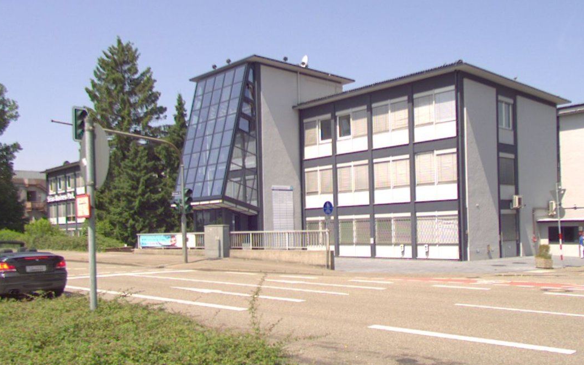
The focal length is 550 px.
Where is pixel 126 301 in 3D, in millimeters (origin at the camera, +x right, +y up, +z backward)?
(-3756, -2639, -12464)

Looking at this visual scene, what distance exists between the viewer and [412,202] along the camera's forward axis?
33.3 meters

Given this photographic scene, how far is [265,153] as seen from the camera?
3865 centimetres

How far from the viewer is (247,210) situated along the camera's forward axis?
37360mm

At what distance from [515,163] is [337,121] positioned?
12.2 metres

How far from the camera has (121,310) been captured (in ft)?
36.1

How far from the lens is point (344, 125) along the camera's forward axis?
39.4 meters

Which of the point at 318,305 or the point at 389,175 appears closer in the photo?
the point at 318,305

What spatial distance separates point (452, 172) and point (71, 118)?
20.3m

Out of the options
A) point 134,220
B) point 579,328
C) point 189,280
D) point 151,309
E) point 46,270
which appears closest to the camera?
point 579,328

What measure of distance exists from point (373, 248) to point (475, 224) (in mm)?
7017

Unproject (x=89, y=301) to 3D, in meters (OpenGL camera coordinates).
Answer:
(-4.60, -2.65, -12.53)

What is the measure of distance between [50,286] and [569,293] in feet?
39.9

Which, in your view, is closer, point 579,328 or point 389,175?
point 579,328

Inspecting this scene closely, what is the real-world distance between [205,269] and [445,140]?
54.0 ft

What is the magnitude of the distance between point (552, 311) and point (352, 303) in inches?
154

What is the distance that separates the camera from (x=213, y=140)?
142 feet

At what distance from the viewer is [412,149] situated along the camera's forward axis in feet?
110

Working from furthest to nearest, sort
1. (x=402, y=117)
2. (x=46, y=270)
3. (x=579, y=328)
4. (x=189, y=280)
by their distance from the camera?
1. (x=402, y=117)
2. (x=189, y=280)
3. (x=46, y=270)
4. (x=579, y=328)

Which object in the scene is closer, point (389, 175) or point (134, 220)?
point (389, 175)

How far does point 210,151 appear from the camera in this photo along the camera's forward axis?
43.0 m

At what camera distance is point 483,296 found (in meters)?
12.4

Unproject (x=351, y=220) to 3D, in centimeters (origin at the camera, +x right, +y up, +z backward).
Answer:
(403, -250, -3714)
